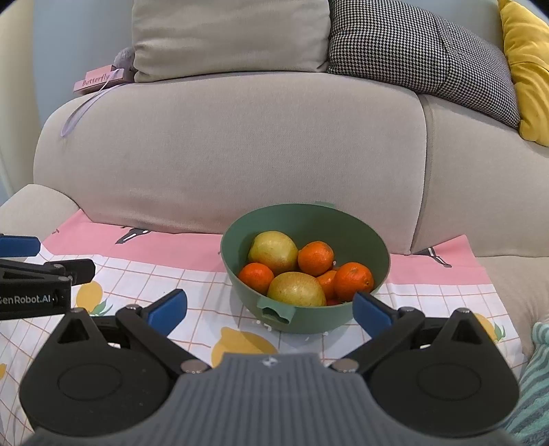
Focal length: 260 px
**Question:** Pixel (174, 56) vs pixel (66, 201): is the first one nearer the camera? Format: JSON
**Answer:** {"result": true}

**Question:** Pixel (485, 293) vs pixel (211, 84): is the first one nearer the camera? Format: JSON
**Answer:** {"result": true}

**Question:** Pixel (384, 312) vs the green fruit bowl at (343, 219): is the first one nearer the camera? Format: JSON
**Answer:** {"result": true}

**Question:** Estimate depth: pixel (305, 195). I need it in centimetres. Format: JSON
**Answer:** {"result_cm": 41}

**Question:** Determine the distance from pixel (66, 201) to the green fruit bowl at (343, 219). I need it in centimetres. Format: JSON
**Answer:** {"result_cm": 59}

